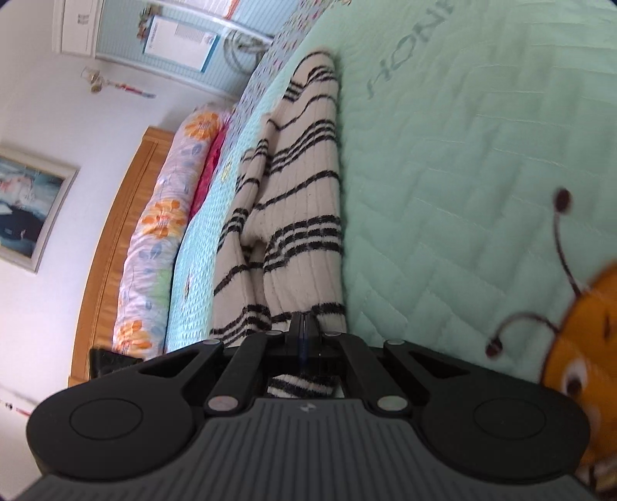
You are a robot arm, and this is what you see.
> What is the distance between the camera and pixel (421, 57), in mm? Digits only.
134
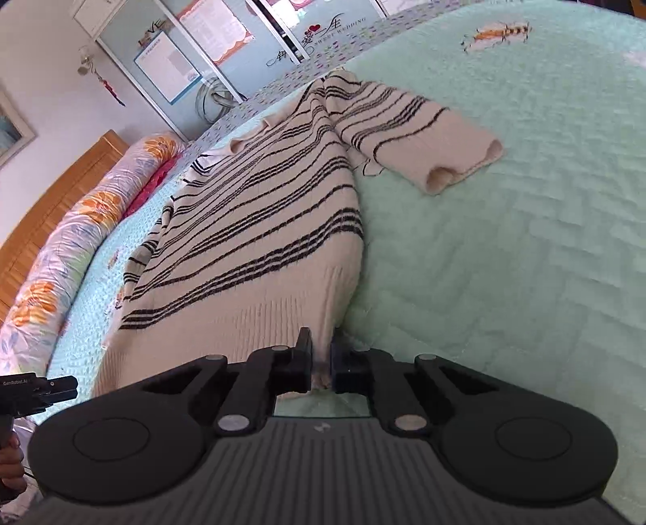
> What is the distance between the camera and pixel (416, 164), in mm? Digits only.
200
